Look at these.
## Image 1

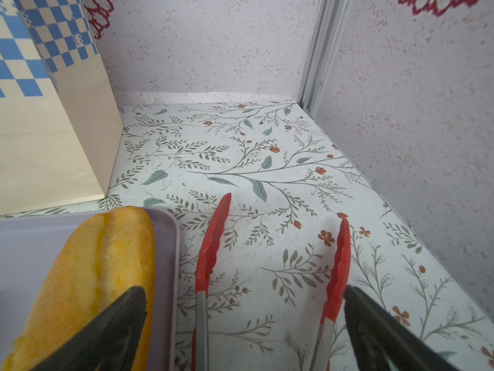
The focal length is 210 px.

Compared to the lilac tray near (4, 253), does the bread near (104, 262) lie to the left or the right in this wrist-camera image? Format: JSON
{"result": "right"}
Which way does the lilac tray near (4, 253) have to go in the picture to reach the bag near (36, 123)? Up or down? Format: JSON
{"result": "up"}
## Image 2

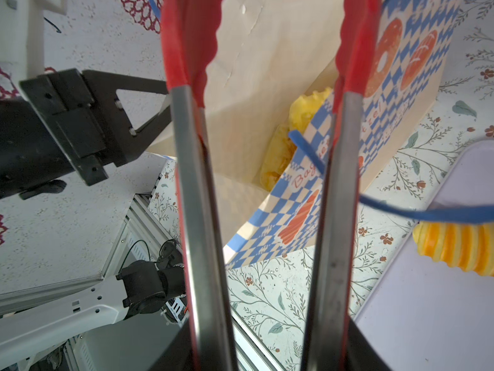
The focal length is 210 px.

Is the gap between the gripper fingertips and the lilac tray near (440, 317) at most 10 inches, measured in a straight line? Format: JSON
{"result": false}
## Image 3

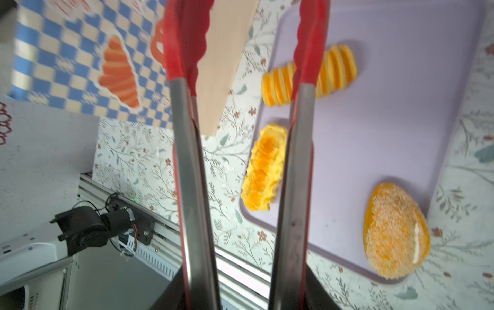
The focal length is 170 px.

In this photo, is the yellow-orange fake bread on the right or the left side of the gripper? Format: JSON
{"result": "right"}
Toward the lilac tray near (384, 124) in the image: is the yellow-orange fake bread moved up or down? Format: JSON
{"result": "up"}
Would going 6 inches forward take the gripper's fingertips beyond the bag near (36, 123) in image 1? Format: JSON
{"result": true}
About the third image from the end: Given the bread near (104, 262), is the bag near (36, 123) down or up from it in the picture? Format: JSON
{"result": "up"}
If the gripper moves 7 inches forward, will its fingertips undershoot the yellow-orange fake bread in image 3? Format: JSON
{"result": false}
